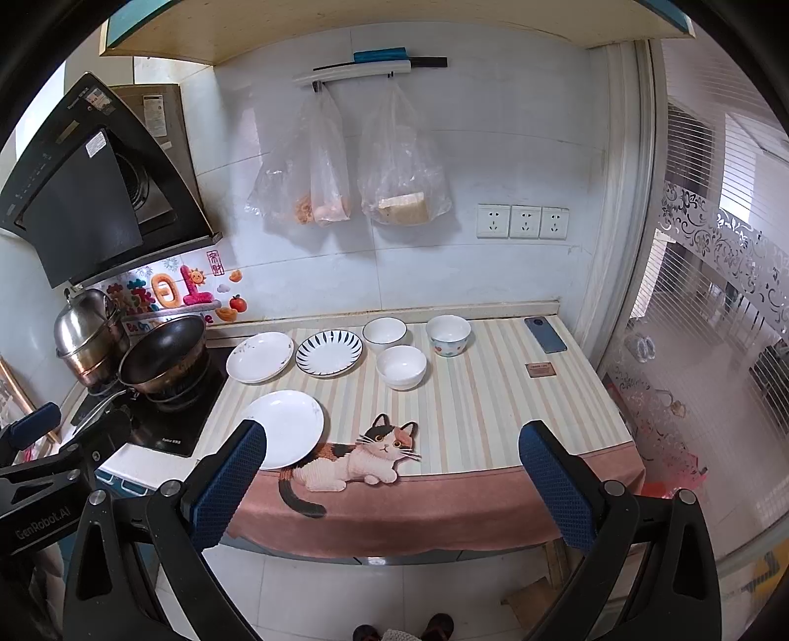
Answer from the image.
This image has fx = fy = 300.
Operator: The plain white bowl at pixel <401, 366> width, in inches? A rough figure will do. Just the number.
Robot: 5
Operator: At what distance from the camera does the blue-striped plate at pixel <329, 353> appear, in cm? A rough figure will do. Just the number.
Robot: 82
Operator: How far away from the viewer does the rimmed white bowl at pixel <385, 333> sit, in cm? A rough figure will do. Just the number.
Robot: 81
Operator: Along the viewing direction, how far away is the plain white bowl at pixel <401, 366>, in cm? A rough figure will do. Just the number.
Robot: 73
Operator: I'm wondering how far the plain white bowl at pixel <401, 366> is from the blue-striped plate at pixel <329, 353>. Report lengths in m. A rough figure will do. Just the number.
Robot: 0.22
